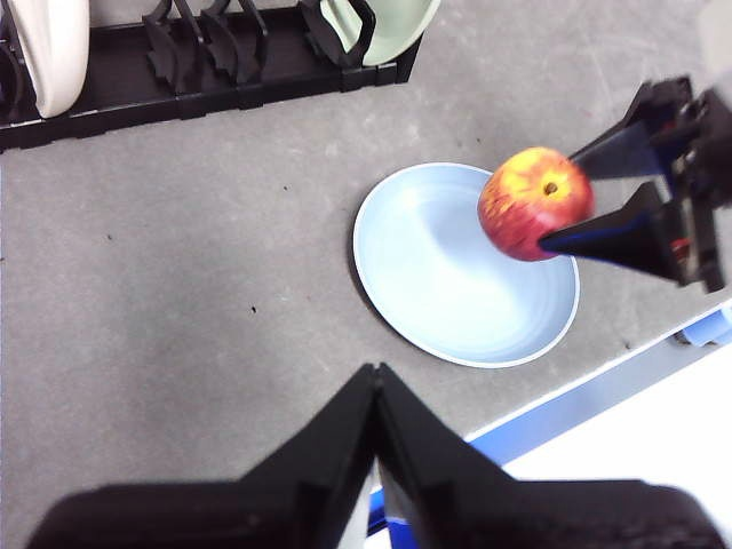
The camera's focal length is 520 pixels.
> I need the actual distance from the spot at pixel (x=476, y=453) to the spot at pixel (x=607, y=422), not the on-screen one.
38.3 centimeters
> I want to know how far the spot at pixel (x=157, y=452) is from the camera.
33.3 centimeters
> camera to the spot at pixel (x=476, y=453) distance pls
8.6 centimeters
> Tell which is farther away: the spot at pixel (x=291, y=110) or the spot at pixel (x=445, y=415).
the spot at pixel (x=291, y=110)
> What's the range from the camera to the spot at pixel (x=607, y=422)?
41.8 centimeters
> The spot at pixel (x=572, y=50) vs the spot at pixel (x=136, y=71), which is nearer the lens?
the spot at pixel (x=136, y=71)
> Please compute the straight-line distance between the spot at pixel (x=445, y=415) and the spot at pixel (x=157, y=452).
19.8 centimeters
